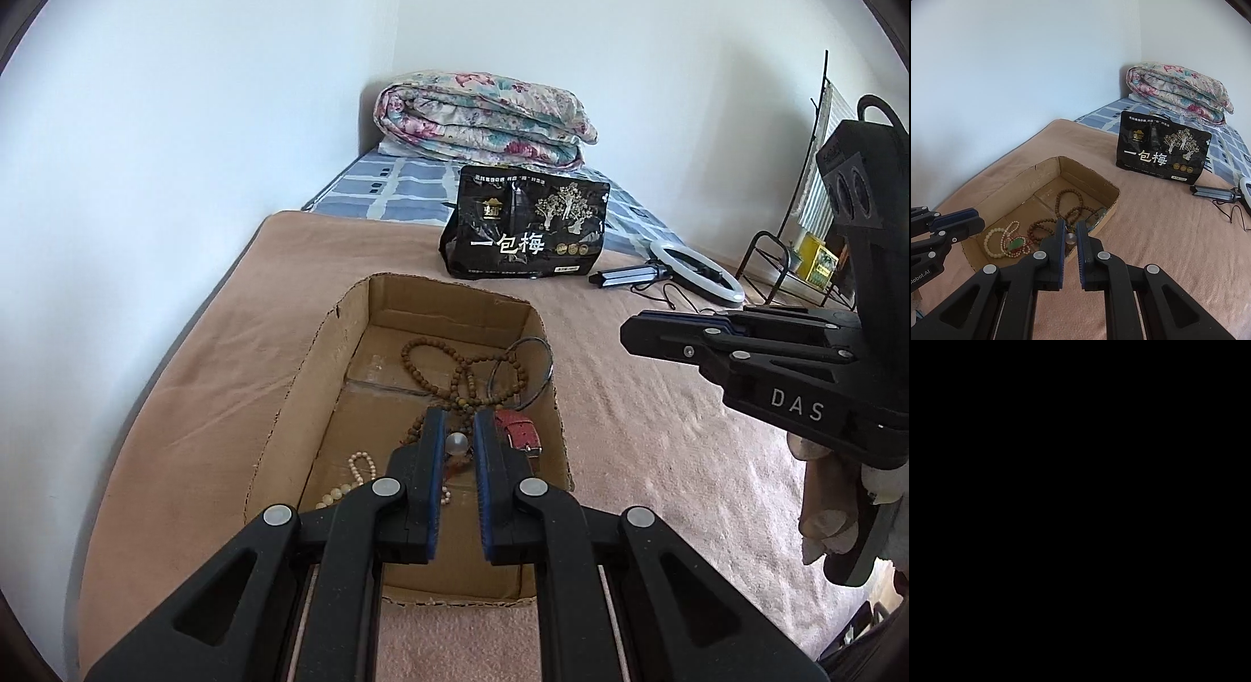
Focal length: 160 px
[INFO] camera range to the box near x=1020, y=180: 30.2cm
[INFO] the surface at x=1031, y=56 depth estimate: 40.3cm
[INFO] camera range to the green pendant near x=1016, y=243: 23.4cm
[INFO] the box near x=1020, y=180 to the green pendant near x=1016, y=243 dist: 12.4cm
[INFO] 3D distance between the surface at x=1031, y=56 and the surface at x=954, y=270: 60.3cm
